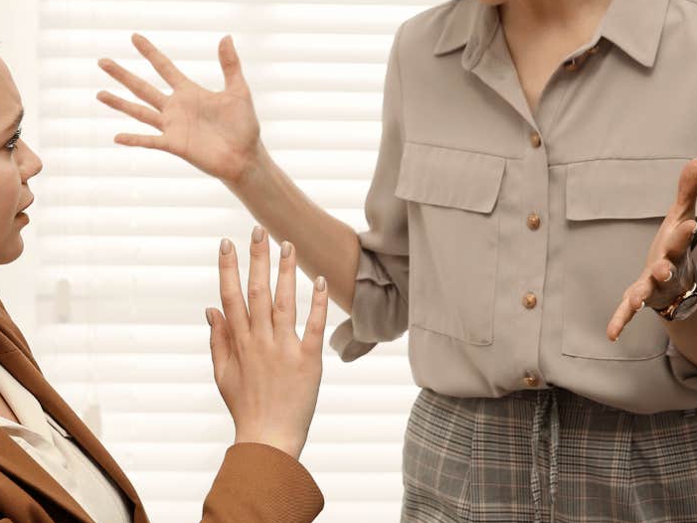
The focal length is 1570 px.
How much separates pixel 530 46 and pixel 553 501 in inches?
22.4

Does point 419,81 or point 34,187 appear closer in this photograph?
point 419,81

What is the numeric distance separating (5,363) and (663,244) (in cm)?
67

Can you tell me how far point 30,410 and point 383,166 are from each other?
737mm

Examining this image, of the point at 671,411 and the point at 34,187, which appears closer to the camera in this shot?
the point at 671,411

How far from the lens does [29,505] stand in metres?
1.28

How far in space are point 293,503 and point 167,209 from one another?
1728mm

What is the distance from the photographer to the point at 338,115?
10.3ft

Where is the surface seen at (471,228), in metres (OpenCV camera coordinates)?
(0.15, -0.04, 1.95)

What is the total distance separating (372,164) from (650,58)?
1316 millimetres

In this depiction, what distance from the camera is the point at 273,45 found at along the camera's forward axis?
312 cm

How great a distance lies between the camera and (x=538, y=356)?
6.07 ft

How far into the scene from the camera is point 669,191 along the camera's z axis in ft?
6.10

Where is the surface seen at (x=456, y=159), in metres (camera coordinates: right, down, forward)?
(0.13, -0.13, 1.97)

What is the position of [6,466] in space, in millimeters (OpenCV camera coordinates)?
(-287, 173, 1294)

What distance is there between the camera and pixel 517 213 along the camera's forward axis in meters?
1.93

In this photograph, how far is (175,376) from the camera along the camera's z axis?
3.04 m

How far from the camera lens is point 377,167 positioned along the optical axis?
6.86 feet

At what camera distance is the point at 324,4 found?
315 cm

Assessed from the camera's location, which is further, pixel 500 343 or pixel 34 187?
pixel 34 187

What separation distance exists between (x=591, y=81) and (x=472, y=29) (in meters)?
0.17
